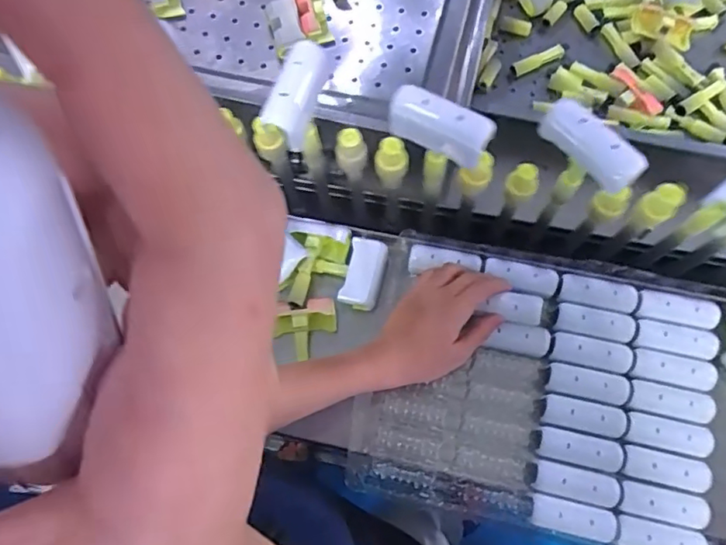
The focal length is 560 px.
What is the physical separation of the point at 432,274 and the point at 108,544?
0.510m

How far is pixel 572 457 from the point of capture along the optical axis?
0.547 metres

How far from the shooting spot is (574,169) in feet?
1.463

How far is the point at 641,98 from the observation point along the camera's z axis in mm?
675

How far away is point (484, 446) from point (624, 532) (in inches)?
5.77

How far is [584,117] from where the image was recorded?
0.398m

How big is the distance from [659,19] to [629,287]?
1.172 feet

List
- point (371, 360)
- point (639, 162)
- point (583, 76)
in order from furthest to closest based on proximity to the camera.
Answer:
point (583, 76) > point (371, 360) > point (639, 162)

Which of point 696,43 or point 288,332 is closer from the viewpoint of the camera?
point 288,332

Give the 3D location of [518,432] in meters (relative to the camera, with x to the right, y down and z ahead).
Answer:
(0.154, 0.158, 0.558)

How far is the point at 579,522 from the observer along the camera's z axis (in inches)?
20.68

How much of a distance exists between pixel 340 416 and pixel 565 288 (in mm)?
274

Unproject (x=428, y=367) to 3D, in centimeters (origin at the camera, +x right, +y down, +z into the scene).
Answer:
(6.1, 8.9, 52.9)

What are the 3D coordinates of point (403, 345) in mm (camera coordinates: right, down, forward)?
(38, 69, 532)

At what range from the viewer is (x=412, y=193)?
0.629 meters

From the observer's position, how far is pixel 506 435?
1.824 ft

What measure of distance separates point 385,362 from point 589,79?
45.2 cm

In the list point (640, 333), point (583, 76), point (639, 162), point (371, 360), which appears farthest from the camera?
point (583, 76)

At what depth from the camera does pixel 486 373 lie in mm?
581

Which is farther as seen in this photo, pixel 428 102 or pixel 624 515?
pixel 624 515

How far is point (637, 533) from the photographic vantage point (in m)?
0.525

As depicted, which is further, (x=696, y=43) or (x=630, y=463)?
(x=696, y=43)

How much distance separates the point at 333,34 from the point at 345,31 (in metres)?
0.018
